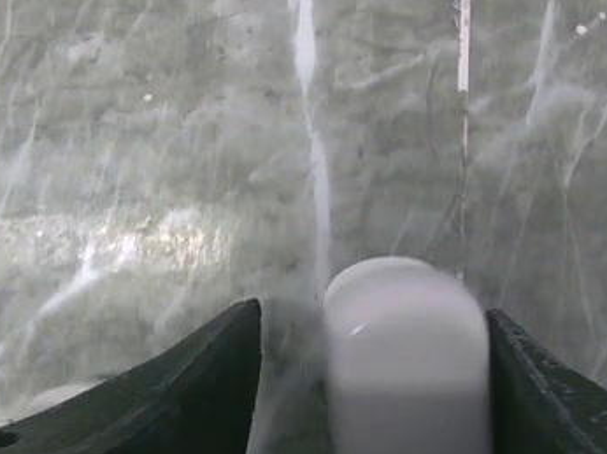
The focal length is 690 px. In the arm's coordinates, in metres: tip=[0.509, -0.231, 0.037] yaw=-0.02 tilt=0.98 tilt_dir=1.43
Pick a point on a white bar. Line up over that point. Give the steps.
White bar: at (407, 332)
Spot straight below the gripper: (368, 322)
Error right in the image ≈ 0.004 m
Error up in the image ≈ -0.002 m
Image right, in the arm's axes = (cos(yaw), sin(yaw)) = (cos(-0.02), sin(-0.02)) = (1.000, -0.020)
Image up, in the arm's axes = (-sin(yaw), cos(yaw)) = (0.020, 1.000)
Move = error right × image right + error up × image up = 0.004 × (1.000, -0.020) + (-0.002) × (0.020, 1.000) = (0.004, -0.002) m
Goal = tip + move = (0.509, -0.231) + (0.004, -0.002) = (0.513, -0.233) m
Length of the move = √(0.004² + (-0.002)²) = 0.004 m
Lined up before the move (within 0.02 m)? 0.004 < 0.02, so yes
